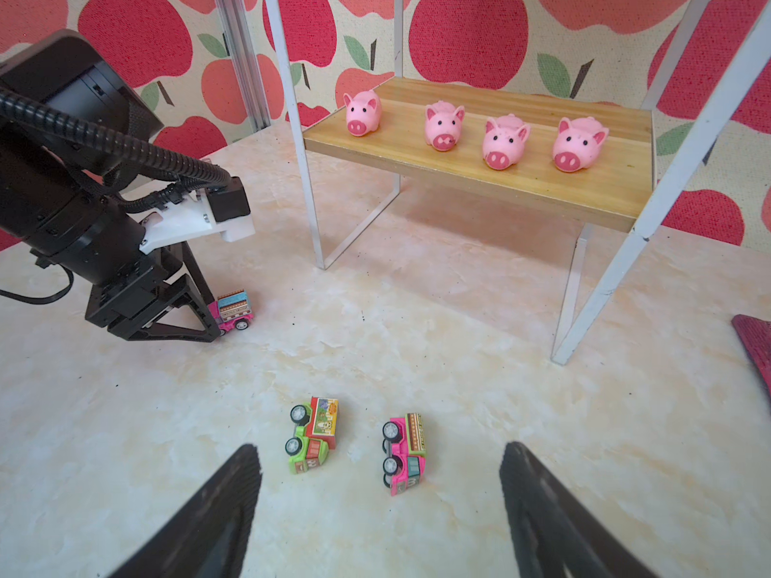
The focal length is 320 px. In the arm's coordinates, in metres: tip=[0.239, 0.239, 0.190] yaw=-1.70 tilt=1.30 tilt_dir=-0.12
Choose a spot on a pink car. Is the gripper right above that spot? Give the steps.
Pink car: at (403, 453)
Going straight down, the gripper lands at: (390, 569)
Error right in the picture ~ 0.012 m
Error up in the picture ~ 0.059 m
Picture right, in the arm's axes = (cos(yaw), sin(yaw)) = (cos(-1.70), sin(-1.70)) = (-0.129, -0.992)
Picture up, in the arm's axes = (-sin(yaw), cos(yaw)) = (0.992, -0.129)
Move = error right * picture right + error up * picture up = 0.012 * (-0.129, -0.992) + 0.059 * (0.992, -0.129) = (0.057, -0.020) m
New position = tip + move = (0.239, 0.239) + (0.057, -0.020) = (0.296, 0.219) m
Length of the move = sqrt(0.057**2 + (-0.020)**2) = 0.060 m
Lined up (within 0.02 m)? 0.060 >= 0.02, so no
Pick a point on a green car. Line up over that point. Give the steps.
Green car: at (313, 434)
Going straight down, the gripper lands at: (390, 569)
Error right in the picture ~ -0.057 m
Error up in the picture ~ 0.073 m
Picture right, in the arm's axes = (cos(yaw), sin(yaw)) = (cos(-1.70), sin(-1.70)) = (-0.129, -0.992)
Picture up, in the arm's axes = (-sin(yaw), cos(yaw)) = (0.992, -0.129)
Move = error right * picture right + error up * picture up = -0.057 * (-0.129, -0.992) + 0.073 * (0.992, -0.129) = (0.080, 0.047) m
New position = tip + move = (0.239, 0.239) + (0.080, 0.047) = (0.319, 0.286) m
Length of the move = sqrt(0.080**2 + 0.047**2) = 0.093 m
Lined up to begin with (within 0.02 m)? 0.093 >= 0.02, so no
